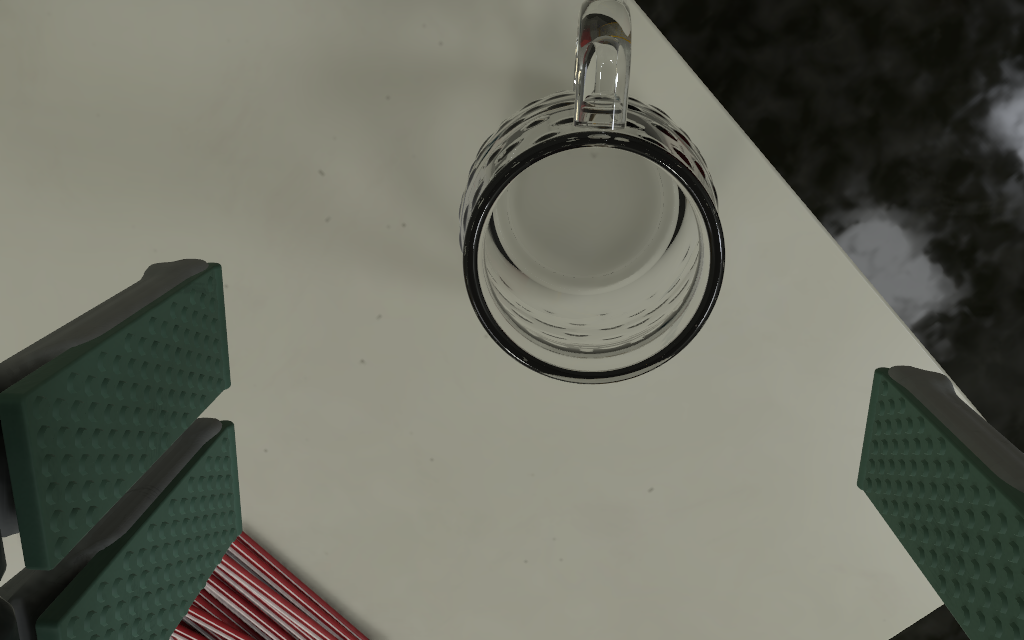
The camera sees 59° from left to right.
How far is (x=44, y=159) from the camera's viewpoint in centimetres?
32.1

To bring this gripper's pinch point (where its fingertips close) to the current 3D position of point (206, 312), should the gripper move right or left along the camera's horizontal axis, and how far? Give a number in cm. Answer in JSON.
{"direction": "left", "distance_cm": 6.5}

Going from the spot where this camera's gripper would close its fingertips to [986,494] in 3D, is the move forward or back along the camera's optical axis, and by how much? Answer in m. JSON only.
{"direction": "back", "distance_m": 0.039}

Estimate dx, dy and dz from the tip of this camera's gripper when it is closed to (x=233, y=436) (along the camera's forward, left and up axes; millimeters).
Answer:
(14, 64, -1)

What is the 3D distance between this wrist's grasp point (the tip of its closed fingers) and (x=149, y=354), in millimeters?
73

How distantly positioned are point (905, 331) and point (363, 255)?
197 millimetres

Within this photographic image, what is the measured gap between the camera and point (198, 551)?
0.174m

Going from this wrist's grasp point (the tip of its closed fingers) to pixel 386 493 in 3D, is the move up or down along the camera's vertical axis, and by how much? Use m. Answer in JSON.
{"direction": "down", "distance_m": 0.045}

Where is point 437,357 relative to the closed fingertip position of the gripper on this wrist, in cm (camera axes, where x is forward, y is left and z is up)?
(16.4, 3.4, 0.9)

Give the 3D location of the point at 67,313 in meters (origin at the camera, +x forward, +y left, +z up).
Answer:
(0.339, 0.166, 0.002)

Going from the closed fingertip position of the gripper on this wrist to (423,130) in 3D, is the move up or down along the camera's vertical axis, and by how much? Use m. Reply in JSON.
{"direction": "up", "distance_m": 0.088}

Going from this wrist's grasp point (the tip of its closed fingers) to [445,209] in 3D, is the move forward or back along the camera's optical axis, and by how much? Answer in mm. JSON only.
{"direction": "forward", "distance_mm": 145}

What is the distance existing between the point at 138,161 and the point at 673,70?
0.616 feet

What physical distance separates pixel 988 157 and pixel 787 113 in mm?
252

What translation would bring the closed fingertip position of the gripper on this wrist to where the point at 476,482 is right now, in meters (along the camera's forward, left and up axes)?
(0.180, 0.020, -0.040)

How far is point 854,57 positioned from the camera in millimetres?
1072

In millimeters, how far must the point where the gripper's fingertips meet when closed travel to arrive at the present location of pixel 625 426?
174

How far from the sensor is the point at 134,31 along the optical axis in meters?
0.305

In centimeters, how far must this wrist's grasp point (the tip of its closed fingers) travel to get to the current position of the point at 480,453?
17.9

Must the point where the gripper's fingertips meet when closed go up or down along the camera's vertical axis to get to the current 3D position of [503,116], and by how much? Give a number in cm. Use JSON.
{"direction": "up", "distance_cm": 9.2}
